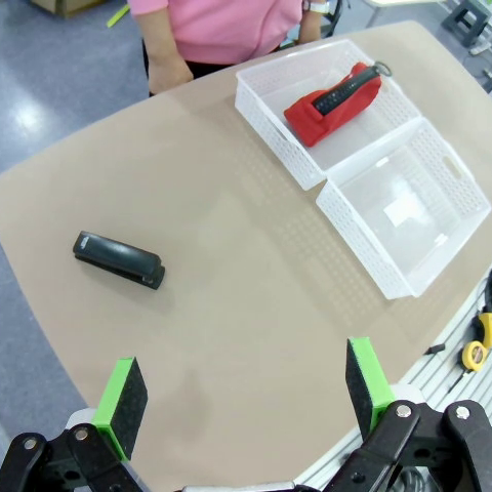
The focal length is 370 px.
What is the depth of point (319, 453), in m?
0.45
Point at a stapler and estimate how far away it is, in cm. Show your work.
Location: (119, 259)
Endpoints: (76, 240), (163, 275)
Span in the image = √((163 − 76)² + (275 − 240)²) = 94 px
Actual span ≈ 12.1 cm
Distance = focal length × actual span / span in the image = 370 × 12.1 / 94 = 47.6 cm
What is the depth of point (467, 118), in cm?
73.0
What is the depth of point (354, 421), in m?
0.47
